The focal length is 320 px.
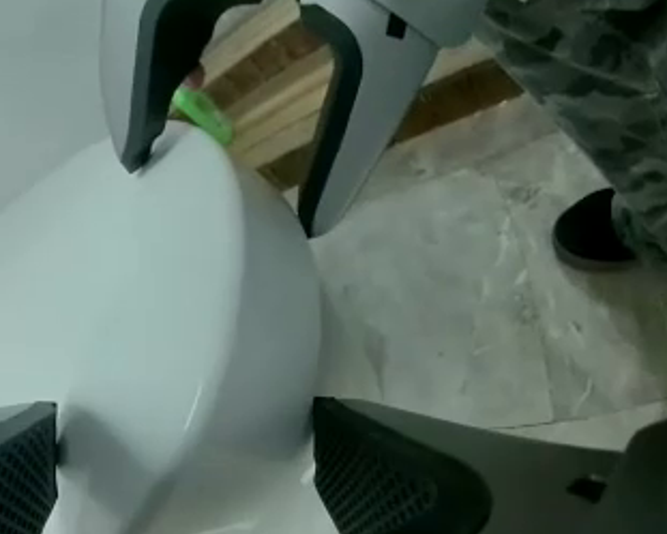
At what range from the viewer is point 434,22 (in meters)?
0.088

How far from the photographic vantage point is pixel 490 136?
23.33 inches

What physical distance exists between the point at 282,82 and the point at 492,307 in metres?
0.720

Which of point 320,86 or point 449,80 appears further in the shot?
point 320,86

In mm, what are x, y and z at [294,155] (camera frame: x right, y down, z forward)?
(-74, -242, 691)

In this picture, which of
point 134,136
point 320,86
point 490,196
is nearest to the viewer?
point 134,136

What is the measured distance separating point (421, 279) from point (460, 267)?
0.063m

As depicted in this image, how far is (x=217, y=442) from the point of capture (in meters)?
0.068

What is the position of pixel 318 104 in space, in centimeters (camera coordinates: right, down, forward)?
(-1.5, -36.1, 69.6)

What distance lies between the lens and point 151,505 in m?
0.056

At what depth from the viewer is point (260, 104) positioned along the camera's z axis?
0.816 m

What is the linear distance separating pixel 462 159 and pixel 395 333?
0.328 metres

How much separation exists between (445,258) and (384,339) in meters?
0.160

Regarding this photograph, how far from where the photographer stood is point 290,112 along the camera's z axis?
73.3 cm

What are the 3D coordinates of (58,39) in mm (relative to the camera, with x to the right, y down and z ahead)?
(-752, -705, 593)

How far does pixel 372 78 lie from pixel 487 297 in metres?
0.469

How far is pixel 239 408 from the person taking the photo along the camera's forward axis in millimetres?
72

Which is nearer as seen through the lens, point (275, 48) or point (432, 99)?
point (432, 99)

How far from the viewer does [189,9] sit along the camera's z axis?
3.60 inches

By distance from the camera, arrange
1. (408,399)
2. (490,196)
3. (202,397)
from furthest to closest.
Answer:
(490,196) > (408,399) > (202,397)

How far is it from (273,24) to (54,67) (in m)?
0.647

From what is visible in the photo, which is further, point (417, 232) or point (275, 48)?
point (275, 48)

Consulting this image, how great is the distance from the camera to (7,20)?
0.436 m
